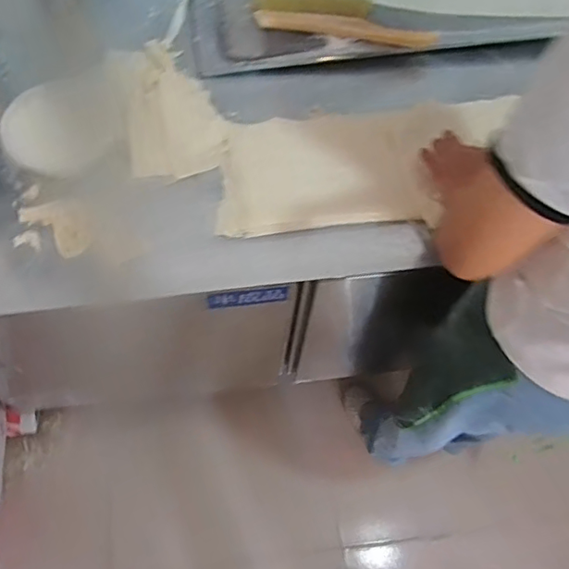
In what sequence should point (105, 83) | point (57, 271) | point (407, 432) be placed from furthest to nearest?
point (407, 432), point (105, 83), point (57, 271)

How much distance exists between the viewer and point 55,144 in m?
0.94

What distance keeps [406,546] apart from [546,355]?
105.4cm

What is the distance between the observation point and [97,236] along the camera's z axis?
887 millimetres

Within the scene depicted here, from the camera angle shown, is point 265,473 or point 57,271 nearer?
point 57,271

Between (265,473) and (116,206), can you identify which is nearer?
(116,206)

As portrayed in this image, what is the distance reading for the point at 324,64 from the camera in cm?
111.7

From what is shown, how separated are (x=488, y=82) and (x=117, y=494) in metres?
1.29

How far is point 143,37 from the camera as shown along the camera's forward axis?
3.616 ft

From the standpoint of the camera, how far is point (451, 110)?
1.00 metres

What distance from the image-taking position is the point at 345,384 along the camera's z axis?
1.62 m

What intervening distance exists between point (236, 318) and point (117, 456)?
1.622 ft

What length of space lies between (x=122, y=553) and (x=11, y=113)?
1096mm

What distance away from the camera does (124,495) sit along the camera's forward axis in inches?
55.03

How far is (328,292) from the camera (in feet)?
5.16

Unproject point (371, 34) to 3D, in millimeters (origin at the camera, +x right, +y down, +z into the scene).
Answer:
(162, -478, 1098)

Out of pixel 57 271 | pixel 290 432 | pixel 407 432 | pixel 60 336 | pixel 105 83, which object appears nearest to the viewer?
pixel 57 271

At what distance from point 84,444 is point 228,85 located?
0.99 meters

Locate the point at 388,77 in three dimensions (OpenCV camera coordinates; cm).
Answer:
(20.0, -41.0, 113.4)

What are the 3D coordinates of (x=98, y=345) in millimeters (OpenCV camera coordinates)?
(-495, 162, 1401)

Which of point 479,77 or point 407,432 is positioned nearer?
point 479,77

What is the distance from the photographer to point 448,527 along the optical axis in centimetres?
154.1

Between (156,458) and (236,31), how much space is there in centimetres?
104.1
